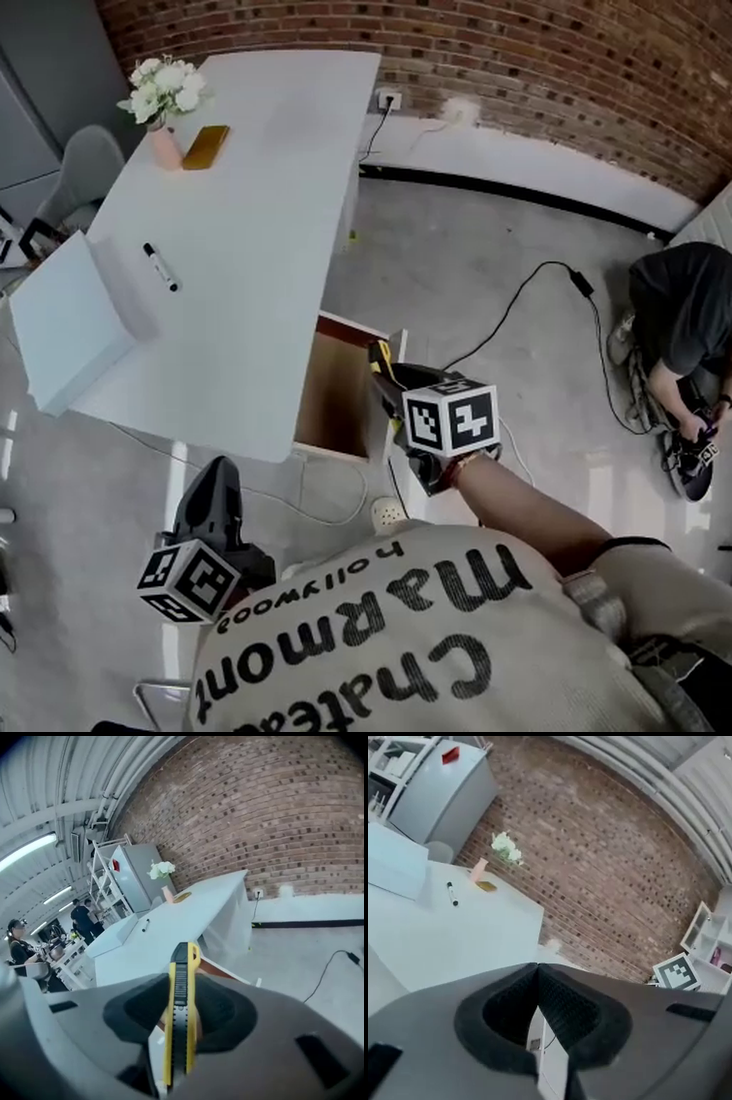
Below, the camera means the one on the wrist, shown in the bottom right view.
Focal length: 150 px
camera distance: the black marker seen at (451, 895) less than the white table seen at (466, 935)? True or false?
False.
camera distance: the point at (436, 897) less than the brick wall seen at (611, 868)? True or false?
True.
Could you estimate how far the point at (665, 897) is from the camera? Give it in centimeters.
157.1 cm from the camera.
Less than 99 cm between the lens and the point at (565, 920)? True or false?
False.
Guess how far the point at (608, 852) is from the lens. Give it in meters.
1.395 m from the camera.
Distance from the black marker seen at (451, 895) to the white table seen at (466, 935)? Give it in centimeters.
About 19.4 cm.
